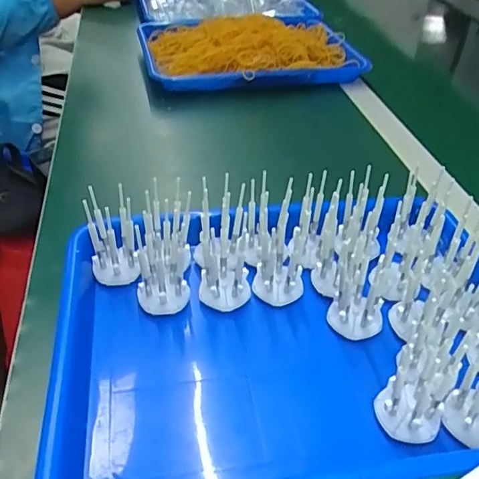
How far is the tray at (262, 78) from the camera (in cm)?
79.9
